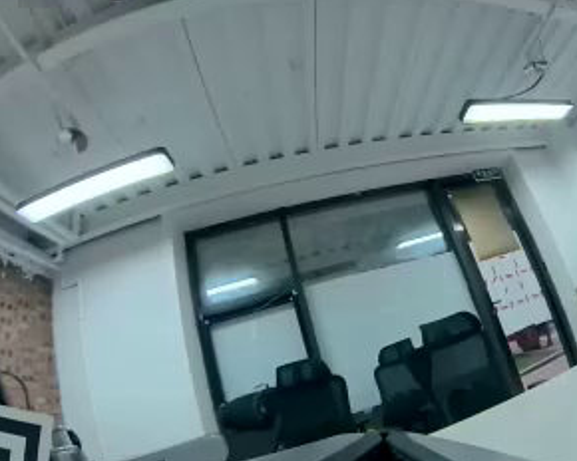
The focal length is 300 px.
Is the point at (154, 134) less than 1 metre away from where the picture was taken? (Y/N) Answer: N
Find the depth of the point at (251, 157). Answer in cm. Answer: about 282.2 centimetres
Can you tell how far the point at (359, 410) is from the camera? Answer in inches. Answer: about 86.3 inches
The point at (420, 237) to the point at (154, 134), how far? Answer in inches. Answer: about 98.9 inches
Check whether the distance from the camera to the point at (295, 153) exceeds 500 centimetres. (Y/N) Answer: N
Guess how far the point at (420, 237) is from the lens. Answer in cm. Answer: about 283.2 centimetres
